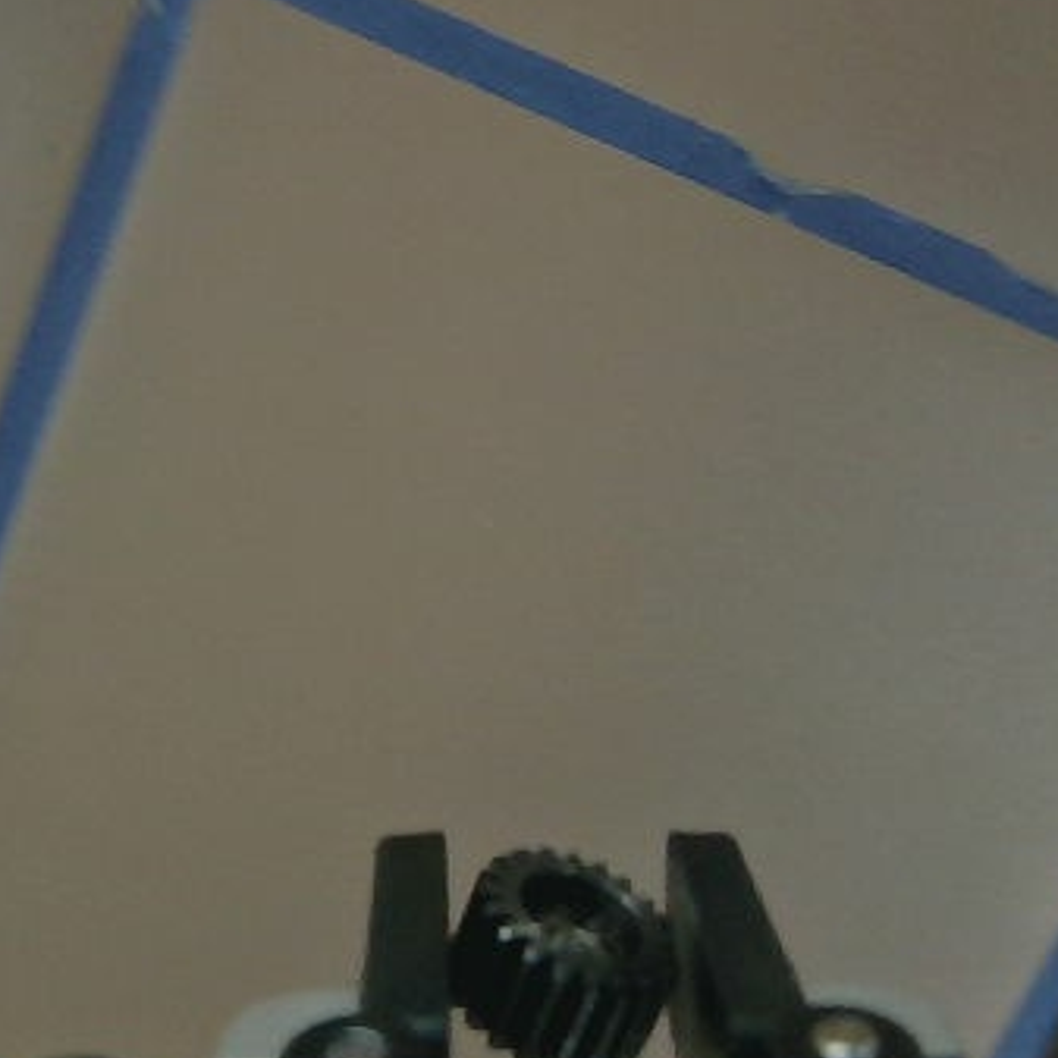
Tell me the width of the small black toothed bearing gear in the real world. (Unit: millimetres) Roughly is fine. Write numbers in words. twenty-one millimetres
